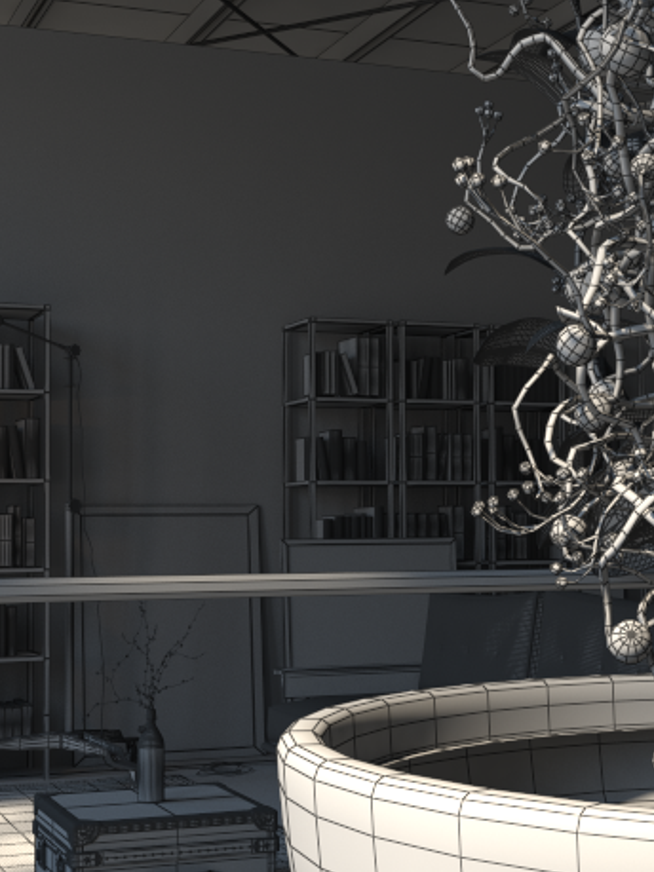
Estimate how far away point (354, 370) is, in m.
8.844
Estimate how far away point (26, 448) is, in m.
8.211
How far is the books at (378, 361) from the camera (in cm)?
890.3
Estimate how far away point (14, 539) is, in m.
8.192
